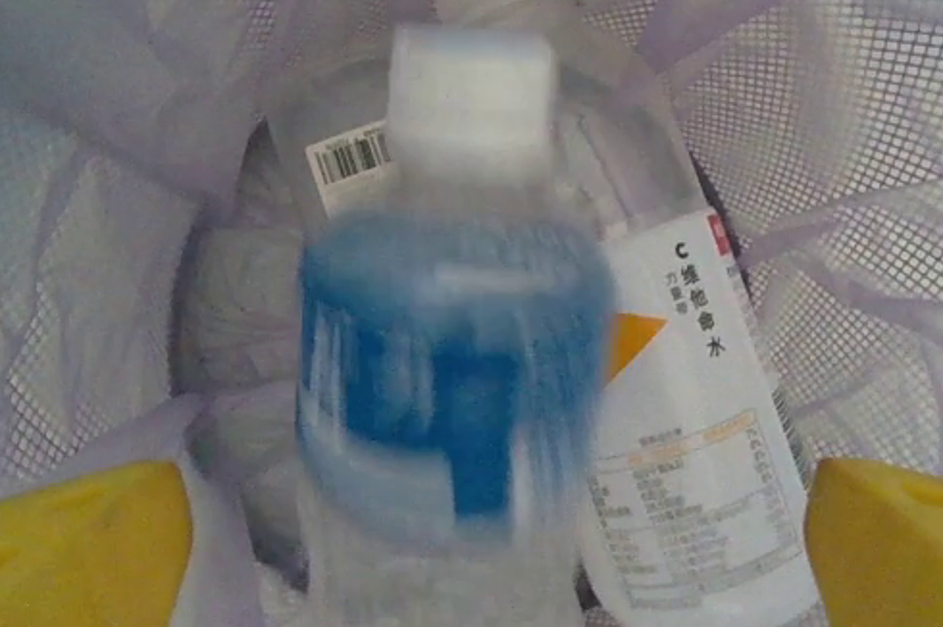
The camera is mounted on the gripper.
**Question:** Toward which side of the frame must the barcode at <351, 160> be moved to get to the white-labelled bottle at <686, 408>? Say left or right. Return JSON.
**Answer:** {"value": "right"}

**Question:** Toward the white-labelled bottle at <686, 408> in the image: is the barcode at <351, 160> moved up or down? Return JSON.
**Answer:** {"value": "down"}

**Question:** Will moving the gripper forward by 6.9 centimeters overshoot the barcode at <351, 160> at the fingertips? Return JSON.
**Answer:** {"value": false}

